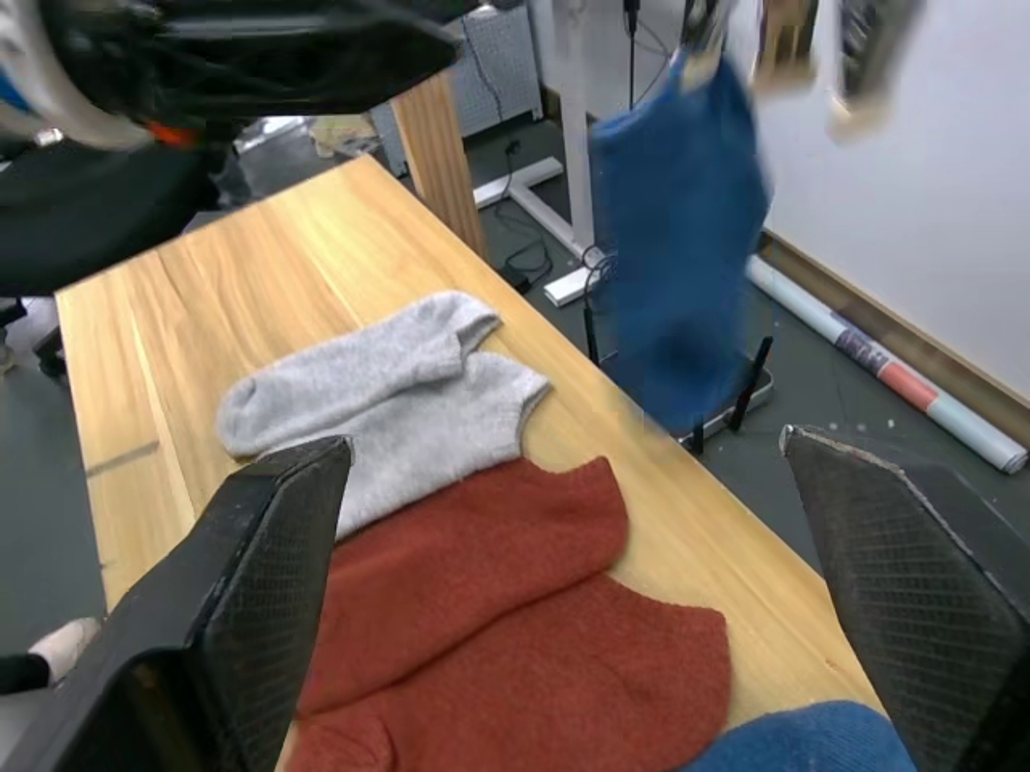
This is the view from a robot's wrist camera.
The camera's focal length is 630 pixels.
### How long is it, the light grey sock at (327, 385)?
Probably 18.7 centimetres.

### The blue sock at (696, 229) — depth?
About 27.1 centimetres.

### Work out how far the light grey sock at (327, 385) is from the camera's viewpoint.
Maybe 39.3 centimetres.

